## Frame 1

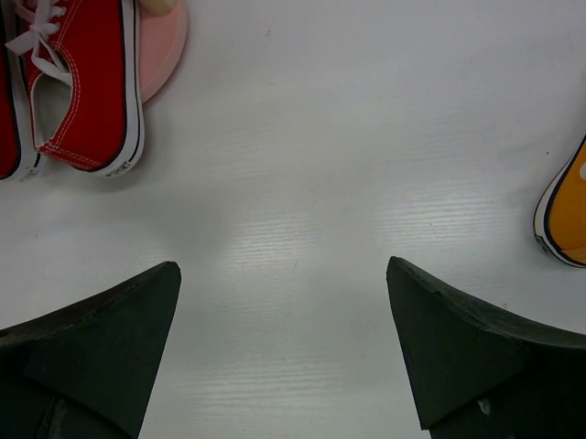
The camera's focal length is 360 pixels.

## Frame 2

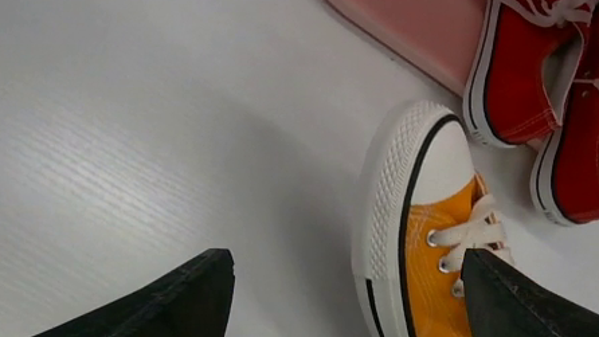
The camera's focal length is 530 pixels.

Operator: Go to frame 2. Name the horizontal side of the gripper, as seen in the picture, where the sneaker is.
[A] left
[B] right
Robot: [B]
